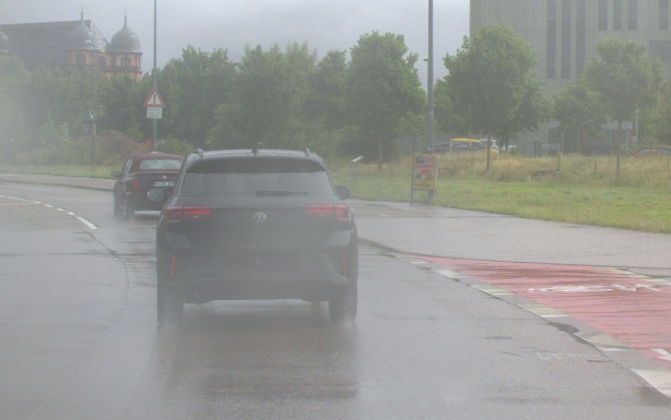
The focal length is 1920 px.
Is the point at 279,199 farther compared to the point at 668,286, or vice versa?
the point at 668,286

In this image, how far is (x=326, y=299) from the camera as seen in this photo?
52.8 feet

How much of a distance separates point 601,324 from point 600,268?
26.1 ft

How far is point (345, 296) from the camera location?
16.1 metres

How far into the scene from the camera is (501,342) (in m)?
15.6

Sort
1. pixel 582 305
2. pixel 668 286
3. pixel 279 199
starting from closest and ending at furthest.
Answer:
pixel 279 199
pixel 582 305
pixel 668 286

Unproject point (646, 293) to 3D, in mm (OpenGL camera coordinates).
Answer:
(3310, -885, -20453)

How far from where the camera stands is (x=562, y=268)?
24.9m

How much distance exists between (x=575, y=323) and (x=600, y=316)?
0.45 m

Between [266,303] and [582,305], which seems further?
[582,305]

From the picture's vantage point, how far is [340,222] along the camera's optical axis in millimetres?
16058

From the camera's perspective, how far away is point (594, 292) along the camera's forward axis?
20.6 meters

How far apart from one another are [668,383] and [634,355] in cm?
191

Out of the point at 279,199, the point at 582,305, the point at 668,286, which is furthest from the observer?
the point at 668,286

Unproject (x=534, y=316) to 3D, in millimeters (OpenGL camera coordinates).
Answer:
(1862, -987, -17920)

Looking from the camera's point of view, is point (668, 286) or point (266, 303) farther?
point (668, 286)

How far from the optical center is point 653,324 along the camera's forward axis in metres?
16.7

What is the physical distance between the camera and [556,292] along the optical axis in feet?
68.2

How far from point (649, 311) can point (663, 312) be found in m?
0.16

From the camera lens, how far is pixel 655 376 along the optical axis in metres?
12.8

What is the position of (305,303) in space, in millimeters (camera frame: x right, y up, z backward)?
(-250, -774, -16065)

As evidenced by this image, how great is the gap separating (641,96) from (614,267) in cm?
4640

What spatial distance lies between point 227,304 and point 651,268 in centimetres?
991
